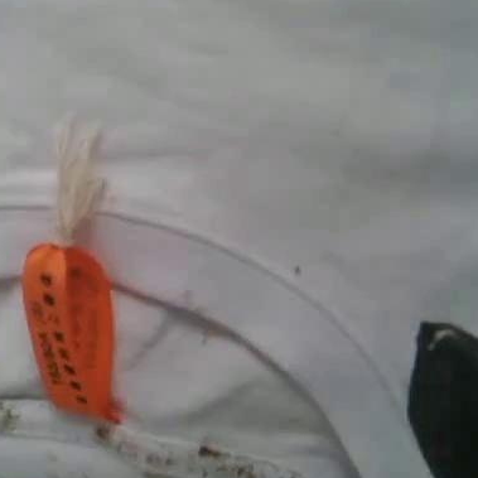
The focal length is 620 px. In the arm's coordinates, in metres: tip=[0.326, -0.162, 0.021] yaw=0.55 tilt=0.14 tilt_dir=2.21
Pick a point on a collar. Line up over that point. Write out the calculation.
Collar: pixel (180, 269)
Spot straight below the gripper: (174, 300)
Error right in the picture ~ 0.002 m
Error up in the picture ~ 0.008 m
Picture right, in the arm's axes = (cos(yaw), sin(yaw)) = (cos(0.55), sin(0.55)) = (0.853, 0.523)
Picture up, in the arm's axes = (-sin(yaw), cos(yaw)) = (-0.523, 0.853)
Move = error right * picture right + error up * picture up = 0.002 * (0.853, 0.523) + 0.008 * (-0.523, 0.853) = (-0.002, 0.008) m
Target = tip + move = (0.326, -0.162) + (-0.002, 0.008) = (0.324, -0.154) m
Distance to move = sqrt((-0.002)**2 + 0.008**2) = 0.008 m
Lined up to begin with (within 0.02 m)? 0.008 < 0.02, so yes
